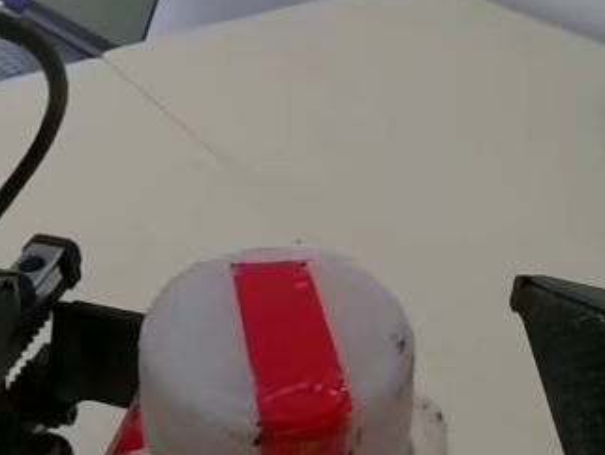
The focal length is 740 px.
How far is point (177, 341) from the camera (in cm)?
9.0
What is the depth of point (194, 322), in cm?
9.3
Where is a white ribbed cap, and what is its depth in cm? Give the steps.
Position in the image: (273, 352)
Edge pixels: (141, 391), (412, 391)
Span in pixels = 412 - 141 = 271 px
Physical span ≈ 3.3 cm
Depth = focal length · physical span / span in pixels = 740 · 3.3 / 271 = 9.0 cm
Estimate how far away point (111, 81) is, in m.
0.634
